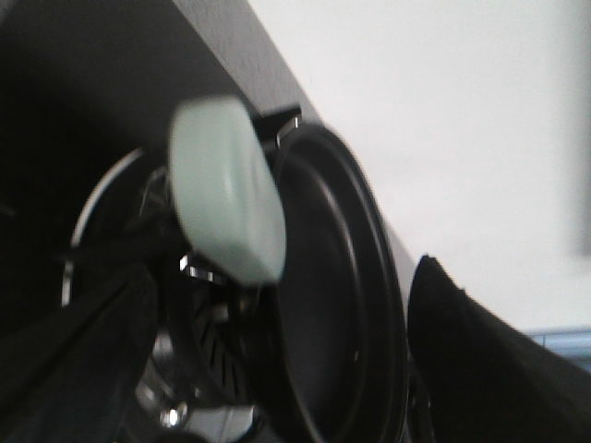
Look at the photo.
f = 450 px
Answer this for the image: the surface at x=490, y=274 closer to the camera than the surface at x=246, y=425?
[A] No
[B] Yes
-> [A] No
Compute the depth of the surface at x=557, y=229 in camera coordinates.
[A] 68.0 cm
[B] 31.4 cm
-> [A] 68.0 cm
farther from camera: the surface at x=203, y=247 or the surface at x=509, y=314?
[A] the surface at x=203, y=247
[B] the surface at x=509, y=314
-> [B] the surface at x=509, y=314
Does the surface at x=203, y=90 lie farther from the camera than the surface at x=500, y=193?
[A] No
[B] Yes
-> [A] No
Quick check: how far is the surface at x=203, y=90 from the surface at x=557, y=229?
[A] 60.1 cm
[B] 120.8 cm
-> [A] 60.1 cm
